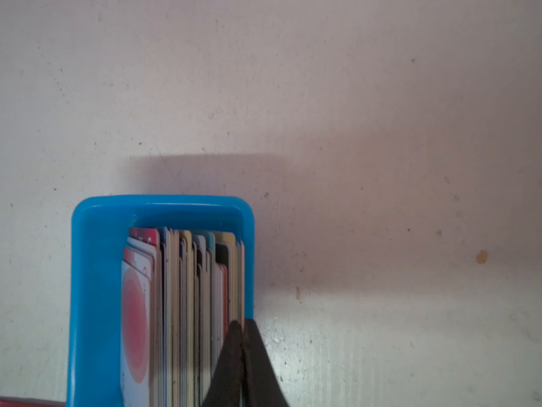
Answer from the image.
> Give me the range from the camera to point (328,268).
15.0 centimetres
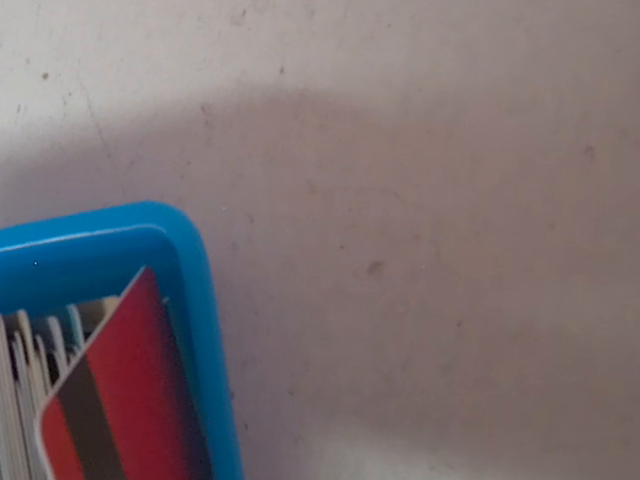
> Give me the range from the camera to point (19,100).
15.7 centimetres
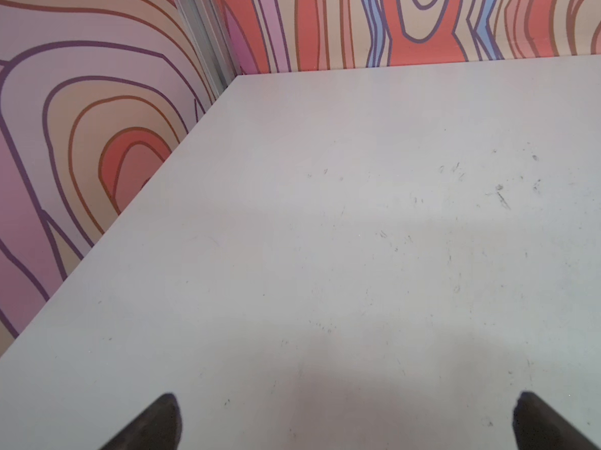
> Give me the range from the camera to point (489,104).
29.6 centimetres
